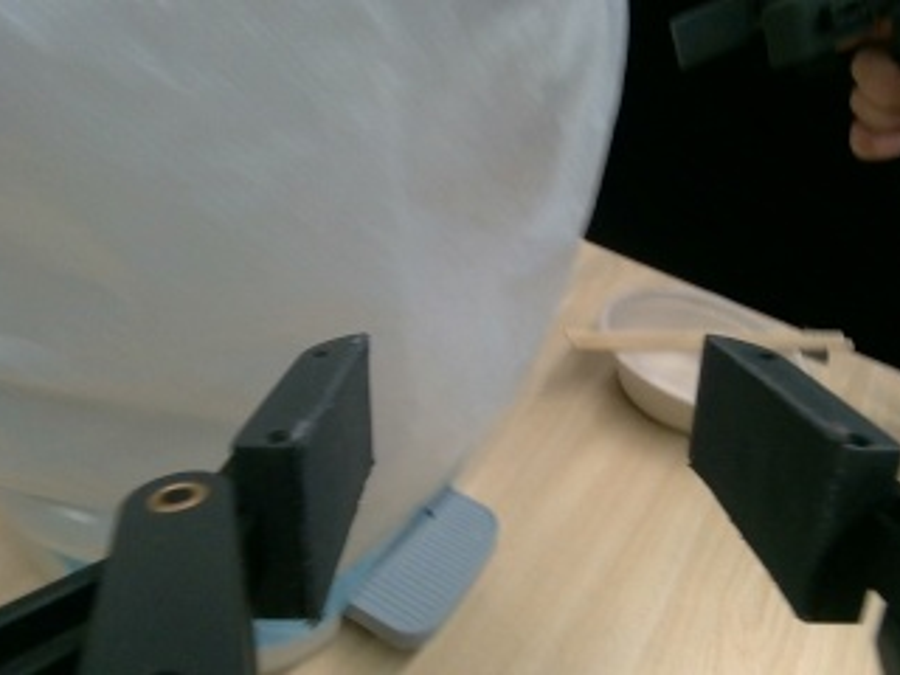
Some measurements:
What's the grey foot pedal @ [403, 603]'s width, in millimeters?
33 mm
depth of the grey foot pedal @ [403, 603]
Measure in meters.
0.226 m
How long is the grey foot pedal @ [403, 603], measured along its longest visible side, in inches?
2.7 in
